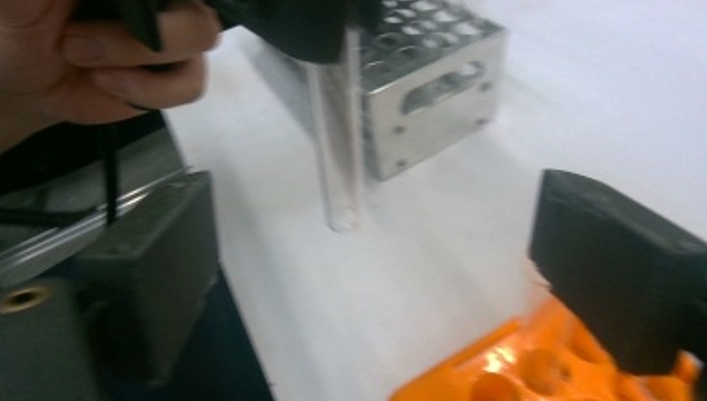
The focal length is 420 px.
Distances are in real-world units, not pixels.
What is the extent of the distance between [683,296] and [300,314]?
195 mm

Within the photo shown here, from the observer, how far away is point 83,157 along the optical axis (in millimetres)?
1288

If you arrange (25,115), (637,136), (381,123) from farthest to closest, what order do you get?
(637,136)
(381,123)
(25,115)

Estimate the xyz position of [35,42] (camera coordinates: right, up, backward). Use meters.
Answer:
(-0.119, 0.059, -0.151)

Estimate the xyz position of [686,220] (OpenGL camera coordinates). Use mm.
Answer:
(188, -11, -236)

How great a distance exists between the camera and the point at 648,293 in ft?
0.224

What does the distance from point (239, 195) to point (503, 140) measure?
0.640 ft

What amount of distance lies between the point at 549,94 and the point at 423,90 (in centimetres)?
12.0

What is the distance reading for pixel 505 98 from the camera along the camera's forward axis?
1.073 ft

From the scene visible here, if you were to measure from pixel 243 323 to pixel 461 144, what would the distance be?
192 mm

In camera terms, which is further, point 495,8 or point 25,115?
point 495,8

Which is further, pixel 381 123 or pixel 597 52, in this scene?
pixel 597 52

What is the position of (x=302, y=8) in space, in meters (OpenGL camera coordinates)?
(-0.012, 0.044, -0.094)

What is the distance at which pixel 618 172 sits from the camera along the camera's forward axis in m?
0.265

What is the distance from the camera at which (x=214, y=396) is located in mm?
216

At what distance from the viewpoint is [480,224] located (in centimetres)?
25.7

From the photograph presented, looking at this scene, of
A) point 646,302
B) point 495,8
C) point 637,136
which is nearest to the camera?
point 646,302

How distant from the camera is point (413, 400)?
154 millimetres

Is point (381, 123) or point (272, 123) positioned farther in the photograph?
point (272, 123)

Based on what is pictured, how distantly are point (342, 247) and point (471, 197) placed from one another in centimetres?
8.9

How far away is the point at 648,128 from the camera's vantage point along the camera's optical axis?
0.933 feet

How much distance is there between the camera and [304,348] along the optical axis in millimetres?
223

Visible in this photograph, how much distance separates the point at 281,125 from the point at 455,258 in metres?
0.187
